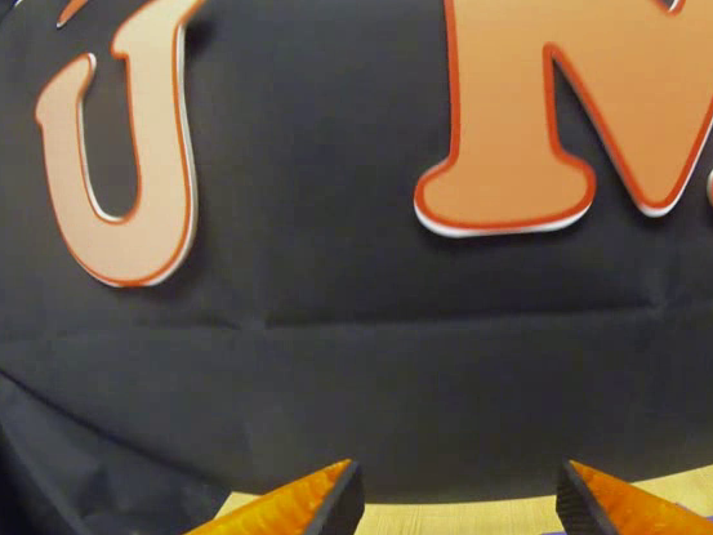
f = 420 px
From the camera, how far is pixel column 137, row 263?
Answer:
Approximately 0.379 meters.
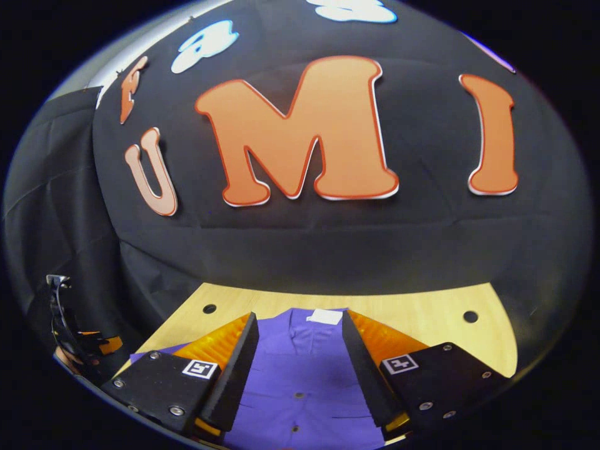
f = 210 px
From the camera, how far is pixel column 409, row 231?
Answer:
Approximately 0.377 meters.
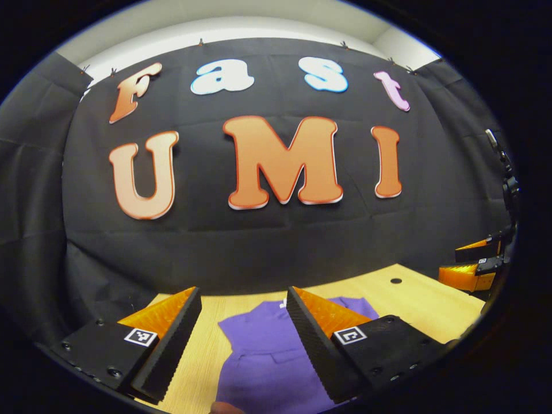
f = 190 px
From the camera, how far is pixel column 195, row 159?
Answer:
Approximately 0.521 meters.
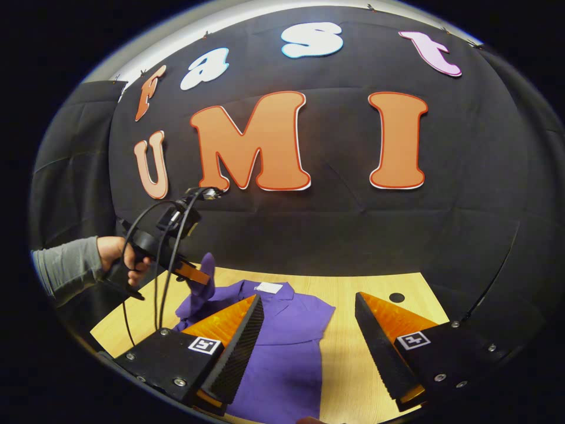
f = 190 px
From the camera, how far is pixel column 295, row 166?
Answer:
Approximately 0.458 meters.
